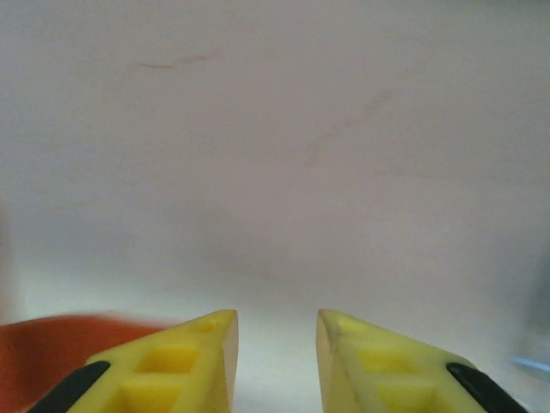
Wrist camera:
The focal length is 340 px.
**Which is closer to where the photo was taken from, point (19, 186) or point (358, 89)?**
Point (358, 89).

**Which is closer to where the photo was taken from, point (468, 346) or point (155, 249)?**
Point (468, 346).

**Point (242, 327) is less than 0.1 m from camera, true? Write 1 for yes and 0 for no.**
0

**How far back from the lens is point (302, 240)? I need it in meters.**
Approximately 0.217 m.

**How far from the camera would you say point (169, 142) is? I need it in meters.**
Approximately 0.241 m.

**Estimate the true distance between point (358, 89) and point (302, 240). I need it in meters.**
Approximately 0.104 m.

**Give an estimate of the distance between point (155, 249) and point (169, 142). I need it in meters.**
Approximately 0.076 m.

